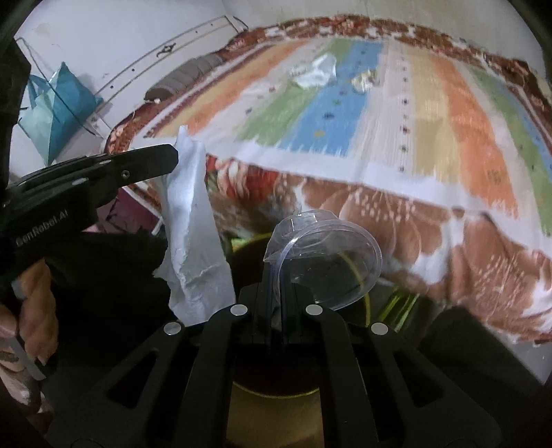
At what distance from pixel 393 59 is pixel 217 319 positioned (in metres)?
0.795

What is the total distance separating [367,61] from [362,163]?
492 millimetres

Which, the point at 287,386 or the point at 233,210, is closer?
the point at 287,386

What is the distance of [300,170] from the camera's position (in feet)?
0.987

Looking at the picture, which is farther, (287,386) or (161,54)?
(161,54)

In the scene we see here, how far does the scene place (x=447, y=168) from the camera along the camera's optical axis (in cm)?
22.5

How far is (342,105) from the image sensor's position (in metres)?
0.368

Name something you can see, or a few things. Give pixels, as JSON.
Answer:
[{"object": "blue bag", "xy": [62, 107]}, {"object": "clear plastic lid", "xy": [331, 255]}]

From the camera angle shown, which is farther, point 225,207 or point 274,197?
point 225,207

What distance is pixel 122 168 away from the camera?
3.45 inches

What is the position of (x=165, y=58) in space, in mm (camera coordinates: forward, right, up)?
(816, -605, 889)

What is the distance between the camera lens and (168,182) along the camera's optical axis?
123mm

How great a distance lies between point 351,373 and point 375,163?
0.278 meters

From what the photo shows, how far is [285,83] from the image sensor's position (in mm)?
484

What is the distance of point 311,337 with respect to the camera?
0.229ft

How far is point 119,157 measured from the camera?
0.287 feet

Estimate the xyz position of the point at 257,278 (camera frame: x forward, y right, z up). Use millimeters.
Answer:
(386, -30, -114)

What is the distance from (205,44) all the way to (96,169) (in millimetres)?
1424
